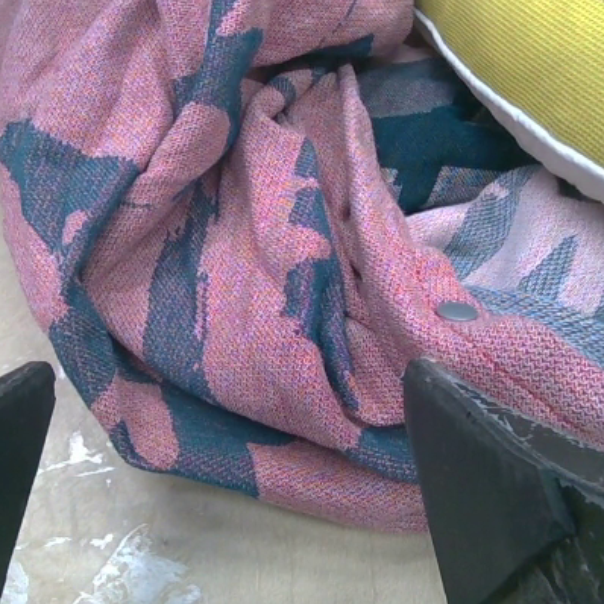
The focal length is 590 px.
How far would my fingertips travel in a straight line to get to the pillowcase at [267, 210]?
7.1 centimetres
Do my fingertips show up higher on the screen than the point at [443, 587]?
yes
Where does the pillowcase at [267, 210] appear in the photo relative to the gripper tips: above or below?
above
